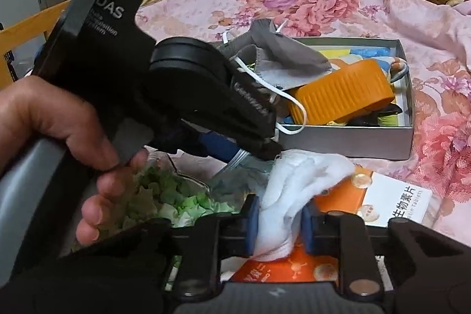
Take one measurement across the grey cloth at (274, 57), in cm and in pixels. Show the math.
Physical size ≈ 4.3 cm
Endpoints: (262, 77), (289, 37)
Apparent size = √((289 − 262)² + (77 − 37)²) = 48 px
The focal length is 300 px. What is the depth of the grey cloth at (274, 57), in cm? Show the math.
Distance from the camera = focal length × physical size ÷ apparent size = 300 × 4.3 ÷ 48 = 26.9 cm
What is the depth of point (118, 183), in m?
0.13
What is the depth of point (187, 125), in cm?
17.7
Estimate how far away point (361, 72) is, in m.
0.25
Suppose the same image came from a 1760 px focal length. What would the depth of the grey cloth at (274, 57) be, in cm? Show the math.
Distance from the camera = focal length × physical size ÷ apparent size = 1760 × 4.3 ÷ 48 = 157.7 cm
